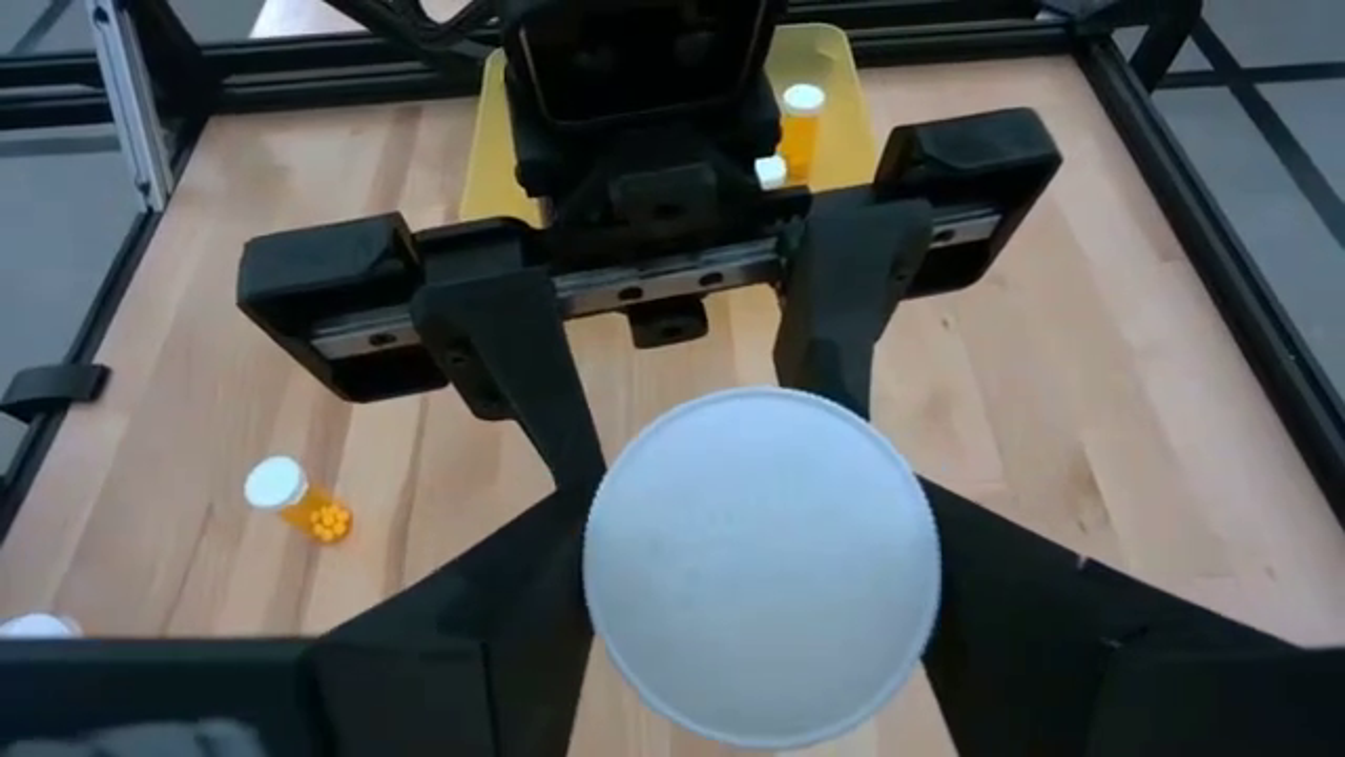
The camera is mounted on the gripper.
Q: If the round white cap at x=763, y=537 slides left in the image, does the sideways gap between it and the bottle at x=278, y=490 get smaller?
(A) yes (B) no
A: (A)
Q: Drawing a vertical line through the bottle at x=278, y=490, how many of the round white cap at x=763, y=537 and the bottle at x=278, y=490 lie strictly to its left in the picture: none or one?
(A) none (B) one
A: (A)
